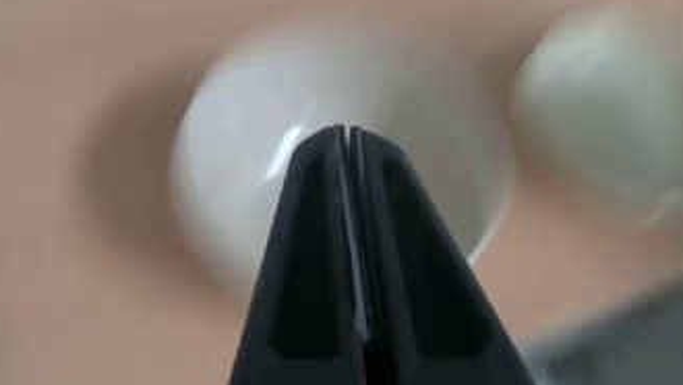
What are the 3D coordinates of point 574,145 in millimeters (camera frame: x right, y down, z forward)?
(141, -29, 423)

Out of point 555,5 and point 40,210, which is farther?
point 555,5

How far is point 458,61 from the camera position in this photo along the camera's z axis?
0.440 m

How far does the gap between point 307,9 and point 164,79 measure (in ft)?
0.342

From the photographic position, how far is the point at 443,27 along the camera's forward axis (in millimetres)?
451

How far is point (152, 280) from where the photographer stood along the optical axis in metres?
0.340

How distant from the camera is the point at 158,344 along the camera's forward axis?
328 millimetres

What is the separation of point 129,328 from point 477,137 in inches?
8.72

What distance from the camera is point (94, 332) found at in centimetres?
32.1

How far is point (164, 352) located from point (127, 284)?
0.039 meters

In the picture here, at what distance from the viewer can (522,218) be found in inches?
16.21

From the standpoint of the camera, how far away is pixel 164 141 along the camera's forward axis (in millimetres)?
368

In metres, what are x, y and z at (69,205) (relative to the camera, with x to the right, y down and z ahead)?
(-0.141, 0.007, 0.341)

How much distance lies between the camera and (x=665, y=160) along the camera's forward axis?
427 millimetres

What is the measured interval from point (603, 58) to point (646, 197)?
0.321 feet

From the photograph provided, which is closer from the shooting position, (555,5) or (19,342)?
(19,342)

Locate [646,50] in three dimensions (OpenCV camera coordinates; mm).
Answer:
(201, -94, 458)

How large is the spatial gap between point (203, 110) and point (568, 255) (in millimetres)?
229

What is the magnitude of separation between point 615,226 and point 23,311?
1.117 ft

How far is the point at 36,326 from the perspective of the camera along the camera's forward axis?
1.031 ft
